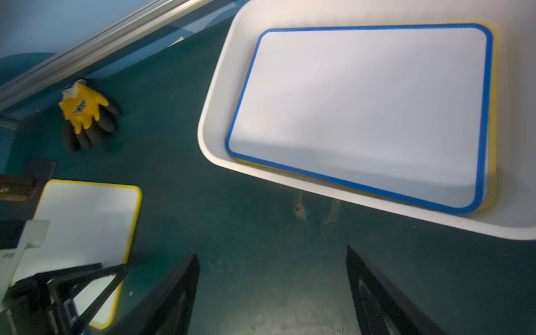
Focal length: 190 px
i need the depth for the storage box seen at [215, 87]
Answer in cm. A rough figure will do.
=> 28
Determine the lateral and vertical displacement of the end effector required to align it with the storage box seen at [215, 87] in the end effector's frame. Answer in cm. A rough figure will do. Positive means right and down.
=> [-8, -5]
